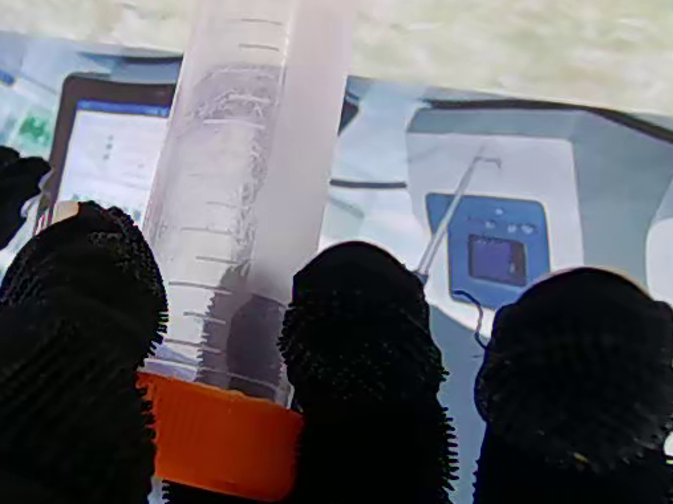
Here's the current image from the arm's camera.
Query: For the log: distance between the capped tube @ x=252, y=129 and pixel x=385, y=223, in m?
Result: Best guess: 0.579 m.
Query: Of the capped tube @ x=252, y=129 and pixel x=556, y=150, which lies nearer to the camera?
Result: The capped tube @ x=252, y=129 is nearer the lens.
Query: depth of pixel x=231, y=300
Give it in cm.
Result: Roughly 12.3 cm from the viewpoint.
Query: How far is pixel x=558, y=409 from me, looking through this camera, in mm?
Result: Looks like 83 mm.
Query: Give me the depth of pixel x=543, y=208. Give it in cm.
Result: Its depth is about 64.8 cm.
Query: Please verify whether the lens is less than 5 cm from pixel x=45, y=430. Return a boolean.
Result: False
